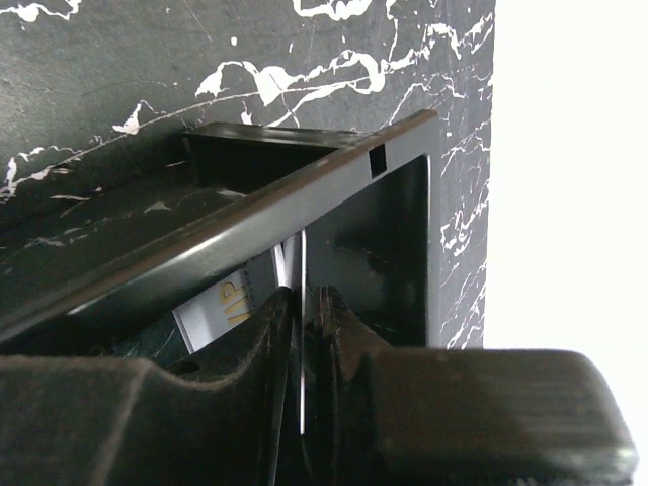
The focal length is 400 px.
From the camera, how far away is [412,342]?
157 millimetres

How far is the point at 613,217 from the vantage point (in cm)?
35.8

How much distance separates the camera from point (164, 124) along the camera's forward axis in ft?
0.437

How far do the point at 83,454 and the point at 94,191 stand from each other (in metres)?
0.111

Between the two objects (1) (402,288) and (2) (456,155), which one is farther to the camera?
(2) (456,155)

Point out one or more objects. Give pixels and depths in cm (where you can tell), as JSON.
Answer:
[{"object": "black plastic tray", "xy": [253, 218], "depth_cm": 7.8}, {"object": "thin white card", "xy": [300, 344]}]

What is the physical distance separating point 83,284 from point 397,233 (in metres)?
0.100

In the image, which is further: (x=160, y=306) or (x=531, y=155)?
(x=531, y=155)

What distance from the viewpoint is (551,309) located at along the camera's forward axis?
44.8 centimetres

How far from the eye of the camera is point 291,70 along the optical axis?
0.557 feet

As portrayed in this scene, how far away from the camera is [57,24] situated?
105 millimetres

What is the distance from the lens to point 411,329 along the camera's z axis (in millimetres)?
155

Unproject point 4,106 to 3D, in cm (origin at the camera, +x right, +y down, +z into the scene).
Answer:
(-8.2, -3.6, 10.1)

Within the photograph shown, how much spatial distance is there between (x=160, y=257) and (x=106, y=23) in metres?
0.088

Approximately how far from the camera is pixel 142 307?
68mm

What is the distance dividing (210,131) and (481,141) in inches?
11.36

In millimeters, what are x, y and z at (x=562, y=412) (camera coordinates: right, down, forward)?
(19, 13, 31)

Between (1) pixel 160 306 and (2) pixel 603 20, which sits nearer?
(1) pixel 160 306
